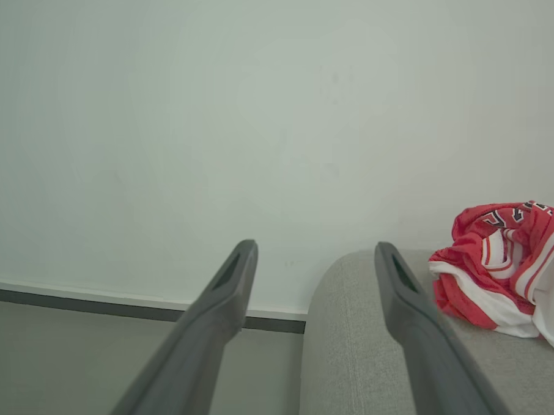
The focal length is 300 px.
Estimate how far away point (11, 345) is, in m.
0.594
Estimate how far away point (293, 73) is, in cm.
50.5
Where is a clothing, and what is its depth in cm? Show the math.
Pixel: (515, 269)
Edge pixels: (504, 333), (541, 204)
Span in the image = √((541 − 504)² + (333 − 204)²) = 134 px
Real span ≈ 13.8 cm
Distance from the camera = focal length × real span / span in the image = 300 × 13.8 / 134 = 30.9 cm
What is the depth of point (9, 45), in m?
0.481
